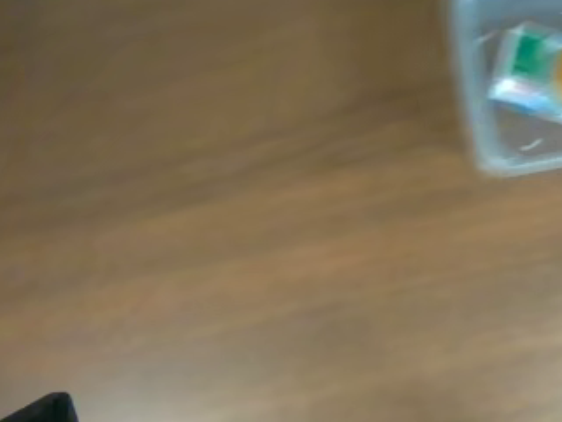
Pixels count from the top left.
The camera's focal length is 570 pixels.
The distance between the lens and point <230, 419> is 45 cm.
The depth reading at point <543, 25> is 42 cm.
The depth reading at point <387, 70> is 44 cm.
